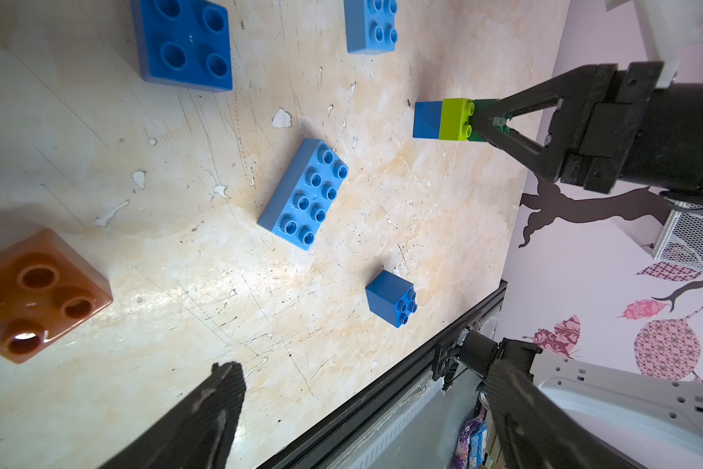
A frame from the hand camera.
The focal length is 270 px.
> Relative move from jaws to the light blue oblong brick?
left by 3.7 cm / up by 3.0 cm / forward by 9.7 cm
> Tell me whether the flat blue square is left or right of the end effector.
left
